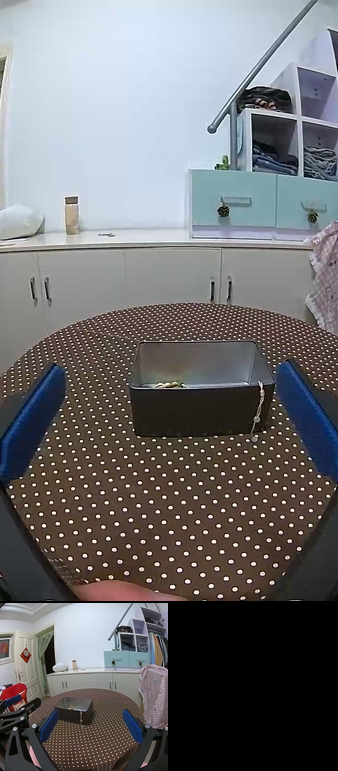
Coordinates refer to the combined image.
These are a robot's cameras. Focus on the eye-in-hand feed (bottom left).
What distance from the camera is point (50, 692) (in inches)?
57.46

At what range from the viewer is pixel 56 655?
1693 millimetres

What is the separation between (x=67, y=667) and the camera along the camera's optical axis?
169.5 centimetres

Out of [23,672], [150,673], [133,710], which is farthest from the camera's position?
[23,672]

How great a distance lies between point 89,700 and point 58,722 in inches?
6.40

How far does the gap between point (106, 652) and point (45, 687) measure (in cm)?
216.8

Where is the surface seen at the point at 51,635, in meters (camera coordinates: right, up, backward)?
(-0.914, 1.388, -1.724)

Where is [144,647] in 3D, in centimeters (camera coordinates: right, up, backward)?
(89.8, 60.9, -83.8)

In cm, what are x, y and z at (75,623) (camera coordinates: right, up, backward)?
(-20.6, 135.0, -129.9)

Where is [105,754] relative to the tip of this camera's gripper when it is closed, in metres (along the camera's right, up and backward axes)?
(0.040, -0.143, -0.022)

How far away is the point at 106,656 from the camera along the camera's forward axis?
103.7 centimetres

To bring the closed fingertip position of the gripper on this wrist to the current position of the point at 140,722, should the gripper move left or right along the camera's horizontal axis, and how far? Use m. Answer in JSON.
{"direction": "right", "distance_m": 0.049}

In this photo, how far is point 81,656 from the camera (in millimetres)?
1516

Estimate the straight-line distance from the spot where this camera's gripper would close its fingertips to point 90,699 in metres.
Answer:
0.21

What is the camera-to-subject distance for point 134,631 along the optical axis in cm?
77.2

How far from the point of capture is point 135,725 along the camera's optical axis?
0.07 m

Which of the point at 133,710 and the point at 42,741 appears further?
the point at 133,710

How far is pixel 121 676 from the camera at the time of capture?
973 mm

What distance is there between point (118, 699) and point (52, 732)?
1.232 feet

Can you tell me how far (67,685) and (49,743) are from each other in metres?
1.11

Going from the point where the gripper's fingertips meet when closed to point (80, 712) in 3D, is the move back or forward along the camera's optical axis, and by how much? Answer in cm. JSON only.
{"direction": "forward", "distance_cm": 12.4}

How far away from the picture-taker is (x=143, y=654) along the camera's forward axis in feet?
2.75

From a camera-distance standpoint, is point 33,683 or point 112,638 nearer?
point 112,638

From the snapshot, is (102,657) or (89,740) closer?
(89,740)

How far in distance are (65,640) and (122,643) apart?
118.9cm

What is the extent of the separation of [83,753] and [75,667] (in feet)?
4.79

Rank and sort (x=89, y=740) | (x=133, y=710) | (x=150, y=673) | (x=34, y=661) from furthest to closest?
1. (x=34, y=661)
2. (x=150, y=673)
3. (x=133, y=710)
4. (x=89, y=740)
